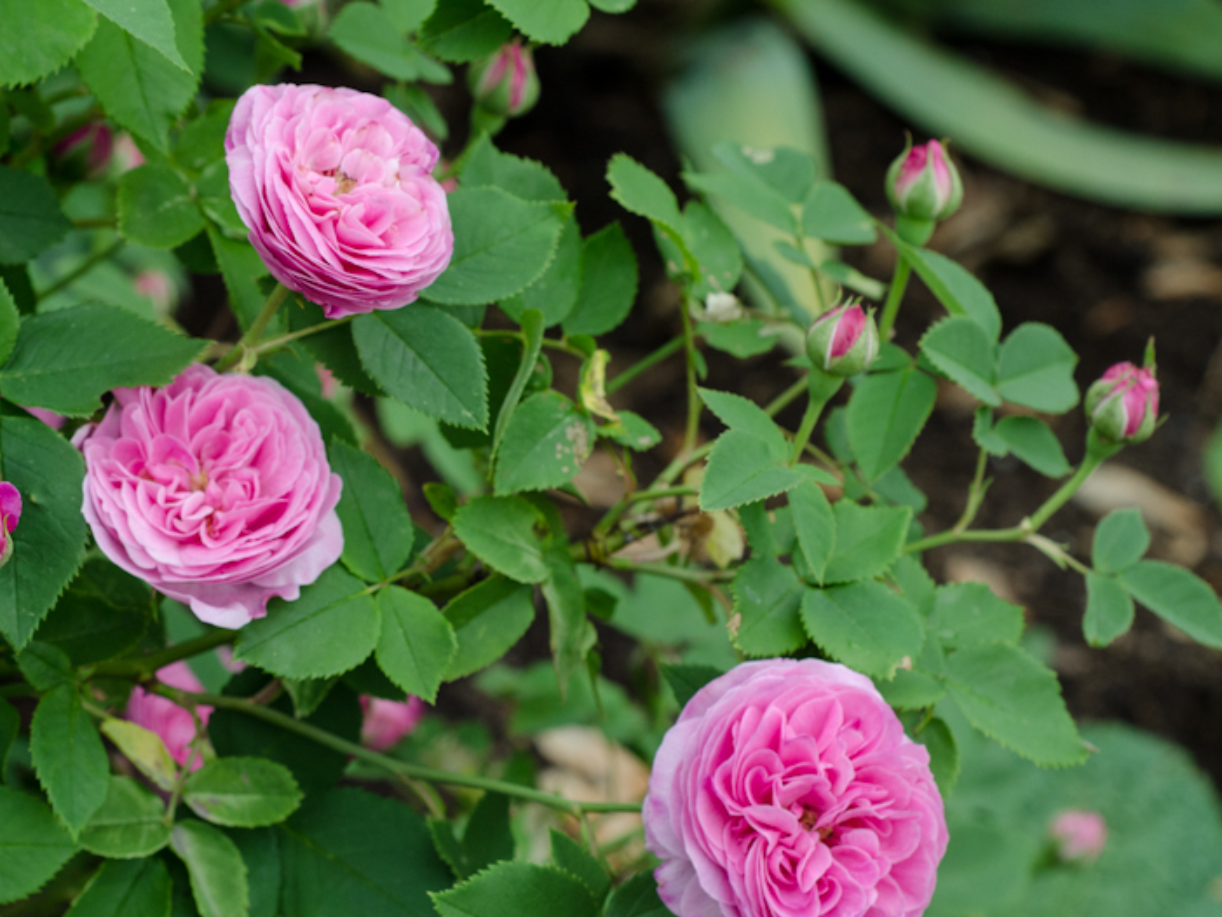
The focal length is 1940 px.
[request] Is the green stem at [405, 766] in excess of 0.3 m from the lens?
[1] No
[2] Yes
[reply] 2
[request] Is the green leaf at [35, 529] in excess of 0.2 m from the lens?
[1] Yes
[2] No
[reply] 1
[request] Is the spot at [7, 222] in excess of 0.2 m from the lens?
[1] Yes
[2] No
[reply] 1
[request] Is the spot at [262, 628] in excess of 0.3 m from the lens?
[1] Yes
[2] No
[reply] 1
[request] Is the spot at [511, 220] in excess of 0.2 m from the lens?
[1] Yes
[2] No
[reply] 1
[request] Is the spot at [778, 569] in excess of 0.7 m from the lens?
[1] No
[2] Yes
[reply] 1
